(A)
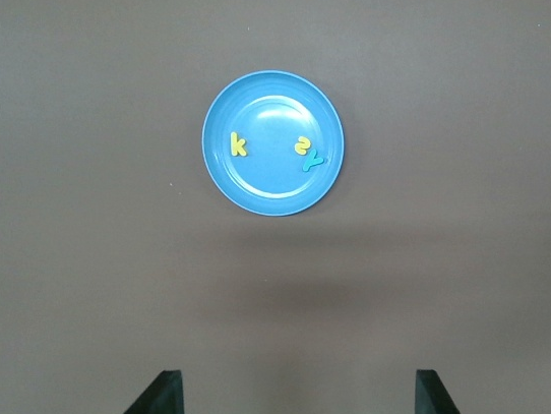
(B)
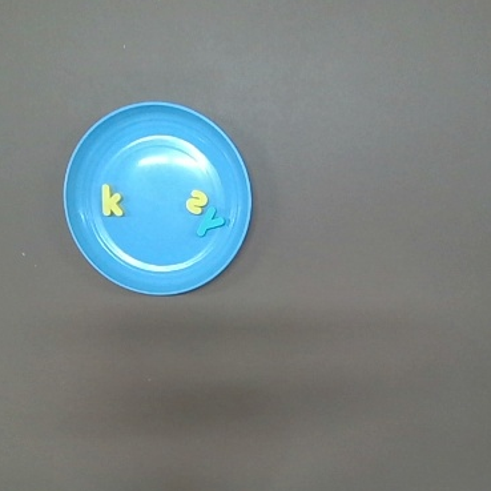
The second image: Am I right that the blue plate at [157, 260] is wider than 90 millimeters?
Yep
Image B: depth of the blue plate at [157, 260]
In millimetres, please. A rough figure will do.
Depth: 573 millimeters.
